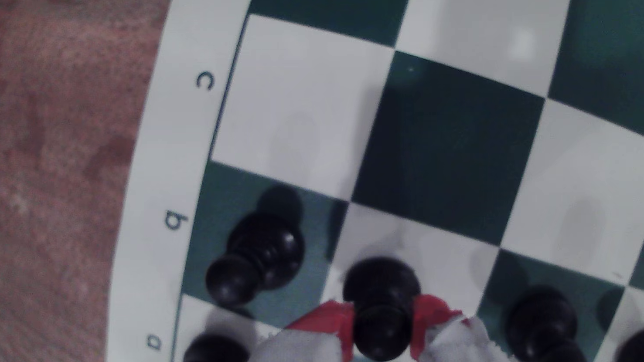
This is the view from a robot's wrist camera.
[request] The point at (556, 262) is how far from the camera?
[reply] 119 millimetres
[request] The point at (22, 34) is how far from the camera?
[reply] 140 millimetres
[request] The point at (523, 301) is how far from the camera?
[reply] 121 millimetres
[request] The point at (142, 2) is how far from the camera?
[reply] 131 millimetres
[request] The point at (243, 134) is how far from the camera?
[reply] 129 millimetres
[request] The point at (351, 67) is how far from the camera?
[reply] 123 millimetres
